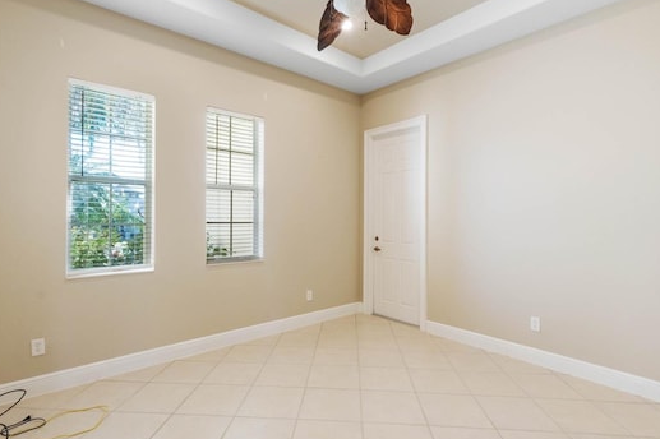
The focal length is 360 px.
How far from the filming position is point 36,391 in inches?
98.7

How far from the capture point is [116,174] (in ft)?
9.57

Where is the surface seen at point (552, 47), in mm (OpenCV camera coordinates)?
(1871, -1447, 3033)

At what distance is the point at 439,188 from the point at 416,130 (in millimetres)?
764

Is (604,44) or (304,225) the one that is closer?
(604,44)

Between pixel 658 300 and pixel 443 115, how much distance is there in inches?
93.8

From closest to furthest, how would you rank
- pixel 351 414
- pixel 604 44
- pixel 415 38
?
pixel 351 414 → pixel 604 44 → pixel 415 38

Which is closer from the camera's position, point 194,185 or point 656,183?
point 656,183

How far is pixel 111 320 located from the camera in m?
2.85

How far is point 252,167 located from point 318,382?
221cm

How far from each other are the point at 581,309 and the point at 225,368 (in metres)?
2.94

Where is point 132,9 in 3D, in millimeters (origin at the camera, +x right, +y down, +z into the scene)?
(-1558, -1654, 2818)

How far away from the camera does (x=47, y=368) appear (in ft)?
8.43

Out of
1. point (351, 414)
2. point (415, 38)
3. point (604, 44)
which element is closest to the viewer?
point (351, 414)

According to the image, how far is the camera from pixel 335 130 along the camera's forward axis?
4465mm

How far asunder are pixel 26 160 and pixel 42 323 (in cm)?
116

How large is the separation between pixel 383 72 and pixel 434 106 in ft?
2.25

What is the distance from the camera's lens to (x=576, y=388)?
2.69m

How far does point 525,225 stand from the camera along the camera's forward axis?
3.22 m

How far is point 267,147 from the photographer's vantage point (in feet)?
12.6

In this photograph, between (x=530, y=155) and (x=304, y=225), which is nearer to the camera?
(x=530, y=155)

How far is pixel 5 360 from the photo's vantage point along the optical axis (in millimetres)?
2418

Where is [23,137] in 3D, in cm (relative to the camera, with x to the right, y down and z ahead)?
(-213, -57, 248)
